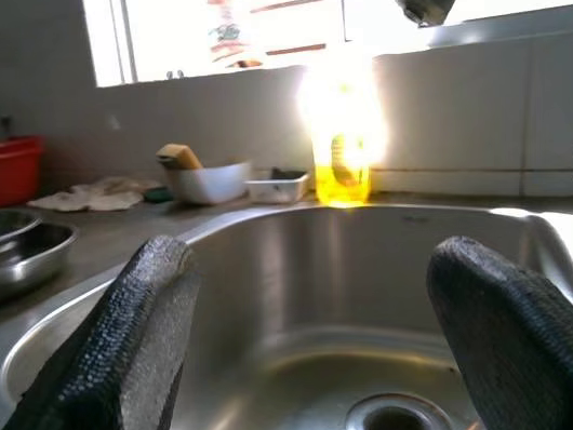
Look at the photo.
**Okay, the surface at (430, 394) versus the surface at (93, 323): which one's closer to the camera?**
surface at (93, 323)

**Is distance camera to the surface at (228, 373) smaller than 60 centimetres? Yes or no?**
yes

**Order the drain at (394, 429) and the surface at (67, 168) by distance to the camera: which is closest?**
drain at (394, 429)

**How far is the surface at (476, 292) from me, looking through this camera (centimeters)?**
8.3

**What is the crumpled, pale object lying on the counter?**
A cloth.

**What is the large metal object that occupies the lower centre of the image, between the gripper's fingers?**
It is a stainless steel sink.

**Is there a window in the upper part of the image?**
Yes, there is.

